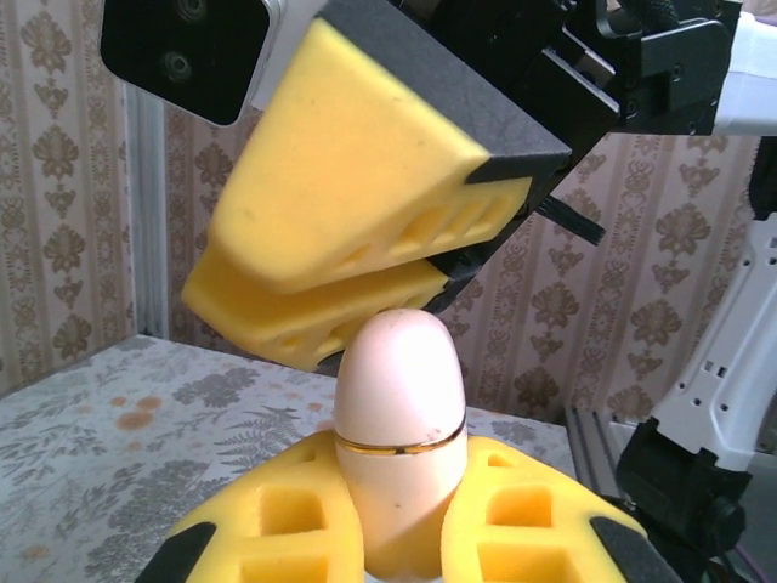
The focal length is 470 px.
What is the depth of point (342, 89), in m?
0.068
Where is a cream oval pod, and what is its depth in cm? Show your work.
Position in the image: (401, 428)
Opposite edges: (336, 449), (465, 441)
Size in the image = sqrt((465 - 336)^2 + (449 - 441)^2) = 129 px
Physical size ≈ 2.0 cm
Depth = focal length * physical size / size in the image = 470 * 2.0 / 129 = 7.3 cm
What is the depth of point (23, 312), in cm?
63.3
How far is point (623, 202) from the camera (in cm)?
64.2
